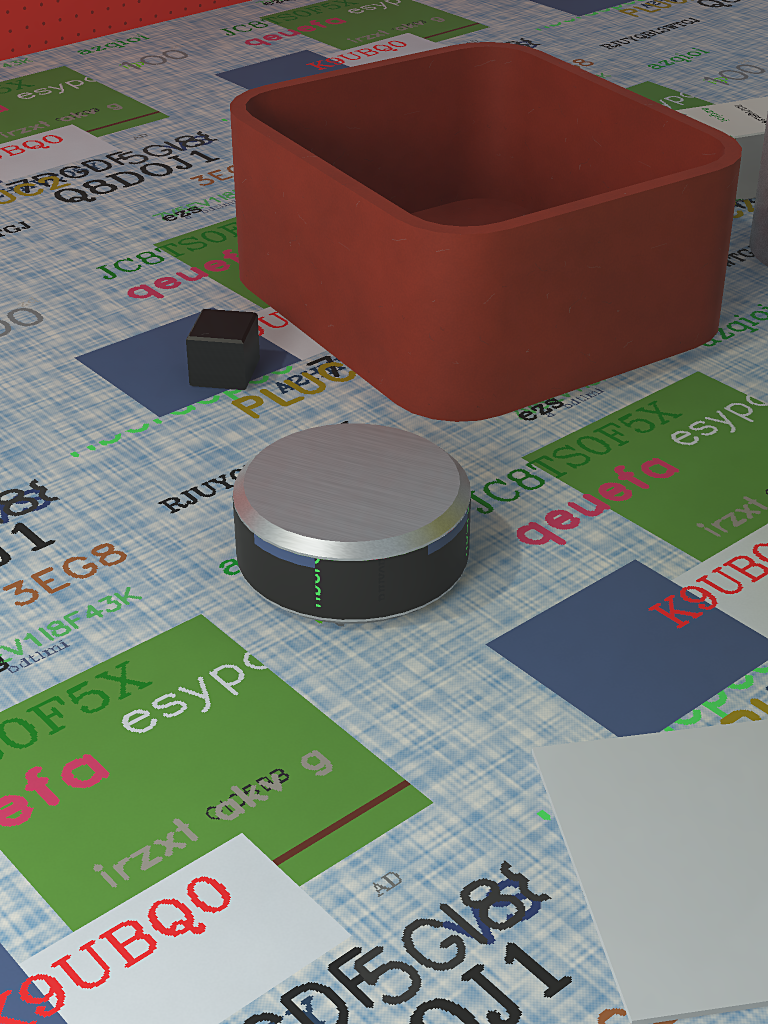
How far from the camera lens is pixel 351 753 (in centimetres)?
49.9

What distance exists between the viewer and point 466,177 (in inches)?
33.16

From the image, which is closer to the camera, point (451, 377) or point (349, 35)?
point (451, 377)

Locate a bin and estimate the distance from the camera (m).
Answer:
(479, 166), 0.840 m

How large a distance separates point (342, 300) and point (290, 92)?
131 millimetres

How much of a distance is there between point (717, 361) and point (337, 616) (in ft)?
0.830

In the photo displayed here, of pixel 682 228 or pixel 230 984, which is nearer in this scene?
pixel 230 984

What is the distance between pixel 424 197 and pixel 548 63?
96 millimetres

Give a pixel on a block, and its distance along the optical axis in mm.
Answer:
[223, 349], 676 mm

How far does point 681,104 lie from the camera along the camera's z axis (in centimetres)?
97.7

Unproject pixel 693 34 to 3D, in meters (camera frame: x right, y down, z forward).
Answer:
(0.212, -0.327, 1.089)

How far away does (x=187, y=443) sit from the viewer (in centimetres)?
65.2

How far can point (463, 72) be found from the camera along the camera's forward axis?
0.809m

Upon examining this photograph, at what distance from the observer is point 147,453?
0.645m

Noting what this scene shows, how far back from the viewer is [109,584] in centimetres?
57.2

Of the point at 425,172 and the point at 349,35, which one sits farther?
the point at 349,35

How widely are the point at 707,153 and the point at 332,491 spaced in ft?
0.883

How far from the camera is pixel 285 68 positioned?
1.032 meters

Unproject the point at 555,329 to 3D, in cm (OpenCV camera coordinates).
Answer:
(7.2, -7.6, 66.3)
